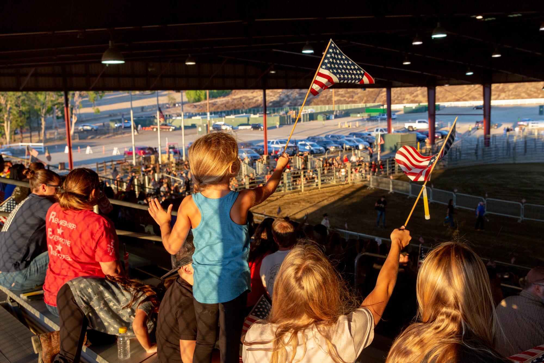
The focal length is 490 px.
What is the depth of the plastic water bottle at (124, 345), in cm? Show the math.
Edges: (123, 326), (124, 359)
Real size ≈ 22.4 cm
Size in the image = √((124 − 123)² + (359 − 326)²) = 33 px
Distance from the camera = focal length × real size ÷ size in the image = 490 × 22.4 ÷ 33 = 332.6 cm
